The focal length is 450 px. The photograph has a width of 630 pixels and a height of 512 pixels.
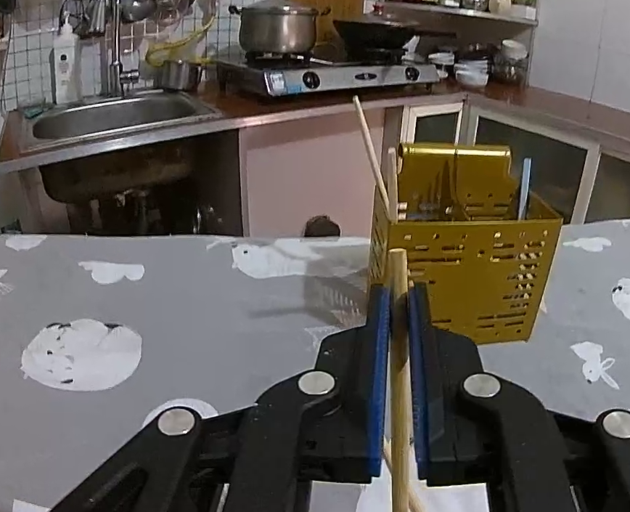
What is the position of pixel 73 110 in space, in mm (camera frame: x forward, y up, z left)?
(1121, 380, 719)

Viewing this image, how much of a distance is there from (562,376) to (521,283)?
3.73 inches

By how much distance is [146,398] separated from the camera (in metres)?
0.329

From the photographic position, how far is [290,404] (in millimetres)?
75

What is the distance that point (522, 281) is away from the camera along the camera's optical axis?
0.358 metres

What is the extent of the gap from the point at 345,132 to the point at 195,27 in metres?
0.656

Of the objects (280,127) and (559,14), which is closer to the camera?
(280,127)

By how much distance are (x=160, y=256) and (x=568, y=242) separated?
517mm

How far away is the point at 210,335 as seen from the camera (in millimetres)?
398

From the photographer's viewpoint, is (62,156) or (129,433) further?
(62,156)

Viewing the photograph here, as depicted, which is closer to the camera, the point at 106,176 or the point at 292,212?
the point at 106,176

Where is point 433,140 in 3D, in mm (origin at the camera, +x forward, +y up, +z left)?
(1530, 412, -422)

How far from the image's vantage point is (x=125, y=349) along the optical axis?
37.1 centimetres

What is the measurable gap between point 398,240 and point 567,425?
272 millimetres

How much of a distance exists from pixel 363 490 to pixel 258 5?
128.6 centimetres

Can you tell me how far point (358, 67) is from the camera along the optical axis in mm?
1289

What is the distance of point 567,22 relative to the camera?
1.547 meters

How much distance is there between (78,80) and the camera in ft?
3.985

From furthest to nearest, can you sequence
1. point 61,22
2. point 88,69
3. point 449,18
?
point 449,18 > point 88,69 > point 61,22

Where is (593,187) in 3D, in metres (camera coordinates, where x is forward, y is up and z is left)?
(1.222, 0.198, -0.881)

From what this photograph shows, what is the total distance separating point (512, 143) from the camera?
1.437 meters

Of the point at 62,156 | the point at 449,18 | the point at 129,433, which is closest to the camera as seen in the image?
the point at 129,433

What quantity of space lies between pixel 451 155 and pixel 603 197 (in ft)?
3.880
